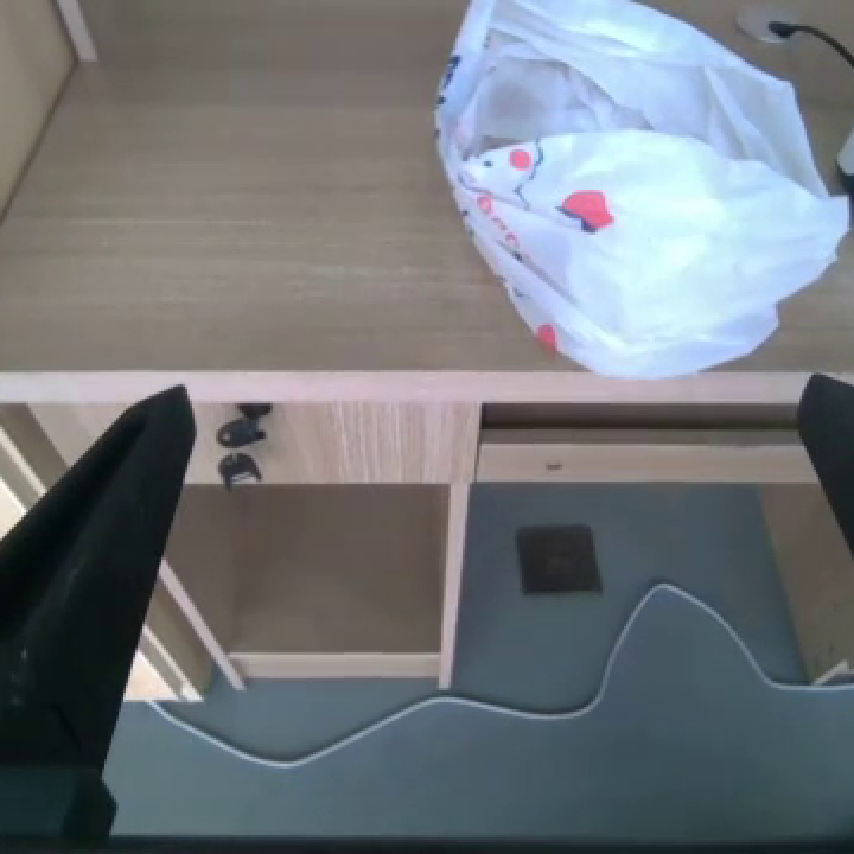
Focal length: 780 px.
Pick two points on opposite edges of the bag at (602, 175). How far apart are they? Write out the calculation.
Physical size ≈ 24.2 cm
Endpoints: (442, 82), (796, 289)
Size in pixels = √((796 - 442)² + (289 - 82)²) = 410 px
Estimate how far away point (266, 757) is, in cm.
96.5
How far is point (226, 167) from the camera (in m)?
0.544
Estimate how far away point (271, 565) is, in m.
0.977
